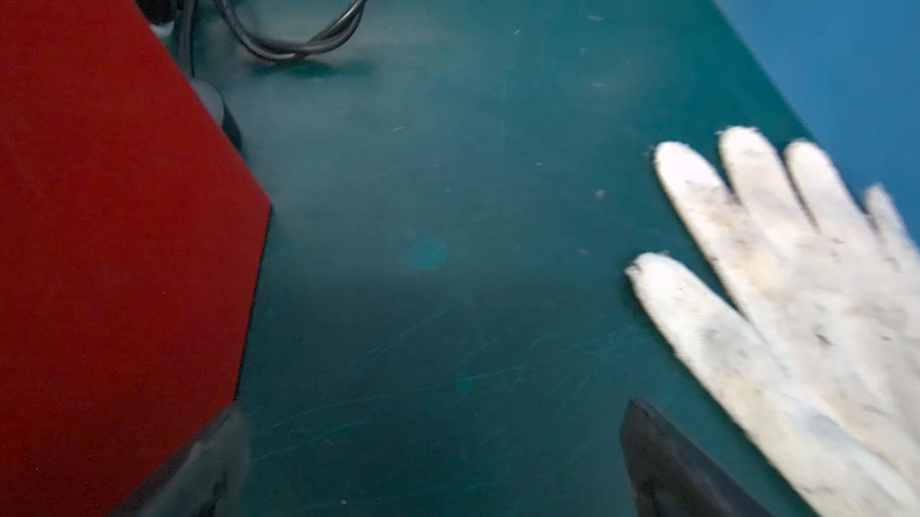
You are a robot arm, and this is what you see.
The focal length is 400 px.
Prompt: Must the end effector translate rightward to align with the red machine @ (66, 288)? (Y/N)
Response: N

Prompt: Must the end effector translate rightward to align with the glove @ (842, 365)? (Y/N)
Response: Y

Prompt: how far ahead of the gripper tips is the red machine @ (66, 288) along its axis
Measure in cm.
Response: 1.2 cm

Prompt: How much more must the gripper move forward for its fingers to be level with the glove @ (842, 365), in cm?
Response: 6.4 cm

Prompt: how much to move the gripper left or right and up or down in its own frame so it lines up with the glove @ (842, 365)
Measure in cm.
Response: right 17.6 cm; down 4.3 cm

